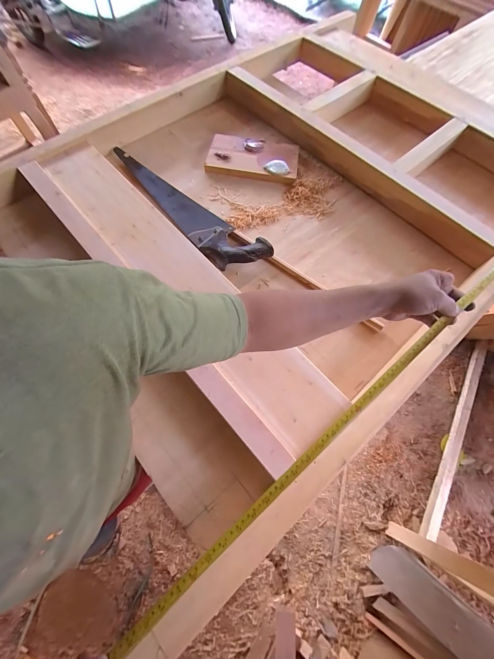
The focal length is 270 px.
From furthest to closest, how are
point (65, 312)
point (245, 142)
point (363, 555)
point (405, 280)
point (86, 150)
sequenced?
1. point (363, 555)
2. point (245, 142)
3. point (86, 150)
4. point (405, 280)
5. point (65, 312)

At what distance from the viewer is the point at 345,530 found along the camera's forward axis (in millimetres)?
1204

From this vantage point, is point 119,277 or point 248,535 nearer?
point 119,277

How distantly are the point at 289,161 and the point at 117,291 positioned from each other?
0.808 meters

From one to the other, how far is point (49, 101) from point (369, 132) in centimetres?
216.2

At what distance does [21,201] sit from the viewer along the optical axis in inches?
28.74

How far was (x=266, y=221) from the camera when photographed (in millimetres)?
755

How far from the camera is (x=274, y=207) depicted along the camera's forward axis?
0.770 m

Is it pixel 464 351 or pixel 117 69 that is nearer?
pixel 464 351

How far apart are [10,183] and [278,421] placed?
2.978 feet

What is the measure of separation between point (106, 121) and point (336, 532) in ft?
5.728

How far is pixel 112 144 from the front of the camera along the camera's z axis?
2.634 feet

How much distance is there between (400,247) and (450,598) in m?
1.088

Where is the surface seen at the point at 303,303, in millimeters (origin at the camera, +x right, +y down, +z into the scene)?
(82, -38, 392)

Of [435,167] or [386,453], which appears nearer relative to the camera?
[435,167]

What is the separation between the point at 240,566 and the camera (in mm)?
411

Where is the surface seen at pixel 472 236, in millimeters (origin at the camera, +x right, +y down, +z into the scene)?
(567, -234, 678)

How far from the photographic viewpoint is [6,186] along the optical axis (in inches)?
28.25

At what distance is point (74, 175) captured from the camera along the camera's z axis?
2.362 feet

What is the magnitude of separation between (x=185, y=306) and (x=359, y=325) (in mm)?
488

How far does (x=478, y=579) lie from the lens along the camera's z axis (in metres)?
0.831

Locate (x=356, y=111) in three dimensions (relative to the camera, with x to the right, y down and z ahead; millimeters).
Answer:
(384, -765, 948)

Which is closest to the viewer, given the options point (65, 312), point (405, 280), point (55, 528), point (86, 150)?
point (65, 312)
